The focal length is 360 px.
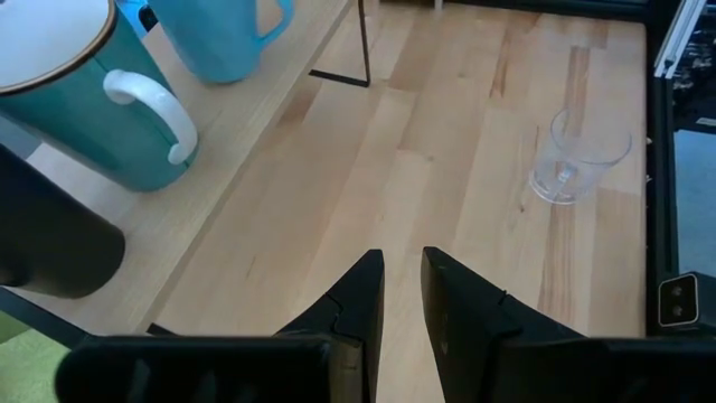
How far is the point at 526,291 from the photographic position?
370 mm

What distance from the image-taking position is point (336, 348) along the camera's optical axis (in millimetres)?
42

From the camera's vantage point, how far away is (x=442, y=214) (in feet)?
1.375

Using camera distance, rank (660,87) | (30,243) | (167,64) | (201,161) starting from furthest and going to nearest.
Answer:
1. (660,87)
2. (167,64)
3. (201,161)
4. (30,243)

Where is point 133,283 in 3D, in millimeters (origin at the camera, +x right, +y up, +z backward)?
(-162, -55, -255)

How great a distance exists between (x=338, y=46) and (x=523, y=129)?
305mm

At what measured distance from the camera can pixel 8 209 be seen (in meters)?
0.182

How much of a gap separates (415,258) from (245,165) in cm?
20.5

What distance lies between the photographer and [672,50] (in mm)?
465

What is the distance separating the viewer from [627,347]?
0.034 m

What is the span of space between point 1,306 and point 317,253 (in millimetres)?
256

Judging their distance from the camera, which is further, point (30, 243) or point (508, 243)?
point (508, 243)

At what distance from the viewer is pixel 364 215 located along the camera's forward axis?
0.428m

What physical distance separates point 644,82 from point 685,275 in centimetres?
30.3

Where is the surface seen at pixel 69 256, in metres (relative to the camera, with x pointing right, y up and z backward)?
(-0.182, -0.032, -0.223)

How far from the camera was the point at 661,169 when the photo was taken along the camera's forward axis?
42.1cm

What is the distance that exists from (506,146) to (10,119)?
0.457 m

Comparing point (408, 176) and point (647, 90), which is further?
point (647, 90)

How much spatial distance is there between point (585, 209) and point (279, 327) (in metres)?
0.362

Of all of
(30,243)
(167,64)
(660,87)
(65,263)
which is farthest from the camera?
(660,87)

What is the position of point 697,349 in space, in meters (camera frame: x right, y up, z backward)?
(0.032, -0.014, -0.034)

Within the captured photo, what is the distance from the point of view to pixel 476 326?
62 millimetres

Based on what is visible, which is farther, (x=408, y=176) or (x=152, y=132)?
(x=408, y=176)
